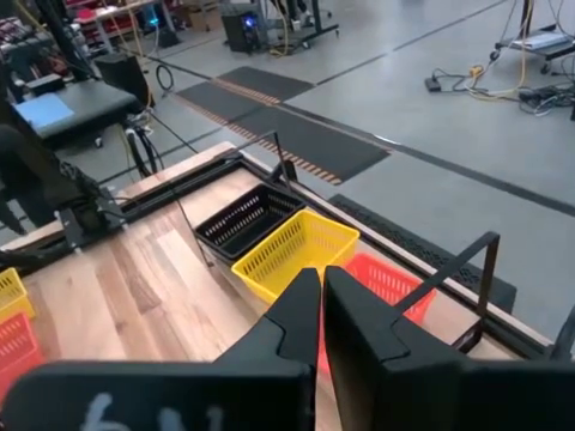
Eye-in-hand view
[INFO] camera range gap pixel (219, 204) over pixel (129, 279): 14.7cm
[INFO] closest to lens, pixel (419, 116) or pixel (137, 85): pixel (419, 116)
[INFO] far object pixel (422, 108) vs pixel (343, 307): pixel (422, 108)
[INFO] depth reading for pixel (572, 323): 44.0cm
[INFO] direct distance pixel (419, 116)–pixel (129, 279): 270.7cm
[INFO] estimated 3D distance, pixel (219, 204) to pixel (137, 85): 384.7cm
